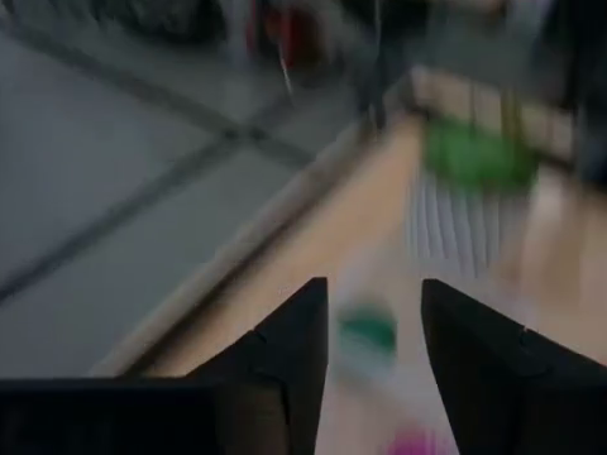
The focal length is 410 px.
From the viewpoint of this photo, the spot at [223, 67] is 2.71 metres away.
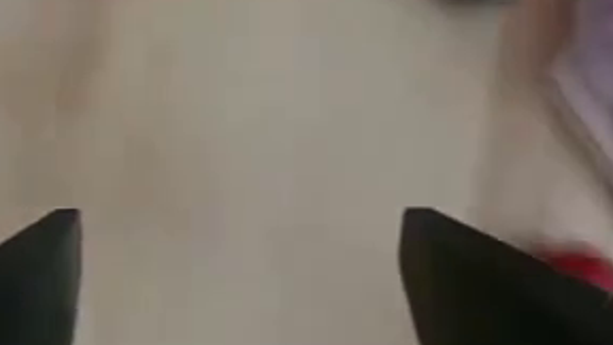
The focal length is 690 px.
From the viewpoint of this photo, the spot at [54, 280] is 0.09 metres away.
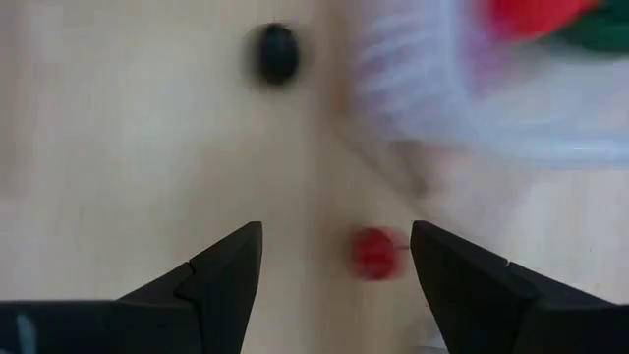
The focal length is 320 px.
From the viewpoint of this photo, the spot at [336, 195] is 0.14 metres away.
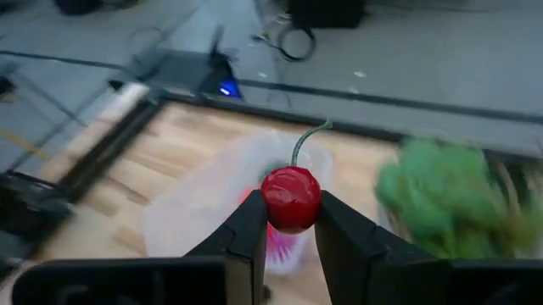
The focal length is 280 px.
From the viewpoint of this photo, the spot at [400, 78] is 1.73 metres away.
